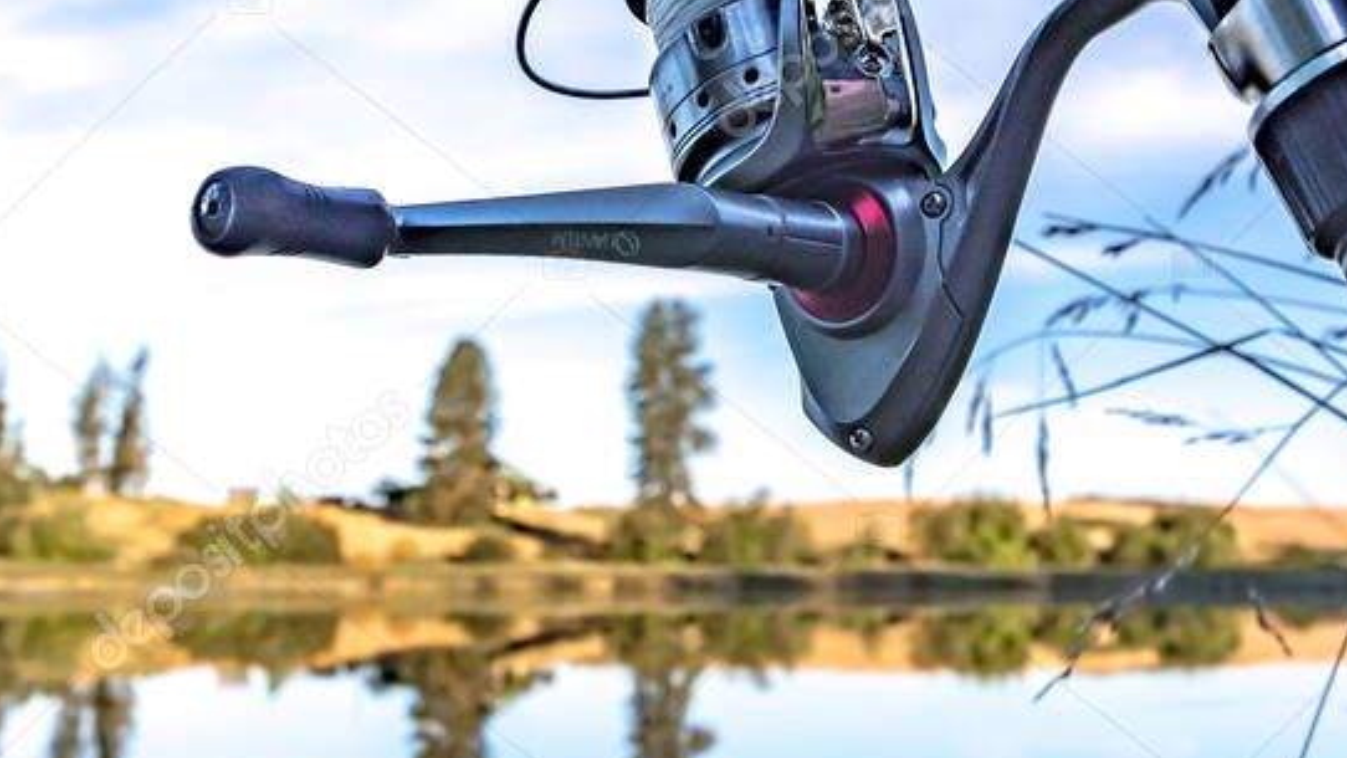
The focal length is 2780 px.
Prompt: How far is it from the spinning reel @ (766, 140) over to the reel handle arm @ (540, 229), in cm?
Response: 7.1

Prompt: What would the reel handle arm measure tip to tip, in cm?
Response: 8.0

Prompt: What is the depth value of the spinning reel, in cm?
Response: 39.2

